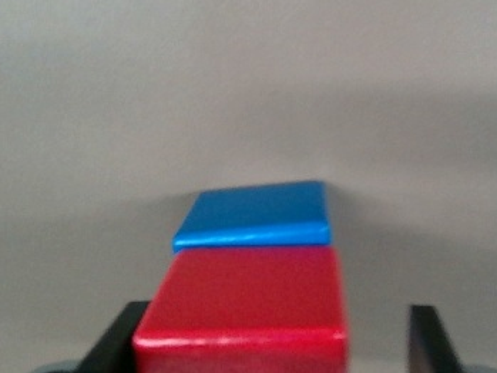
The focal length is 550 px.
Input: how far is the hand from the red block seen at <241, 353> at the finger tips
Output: 4.2 centimeters from the fingertips.
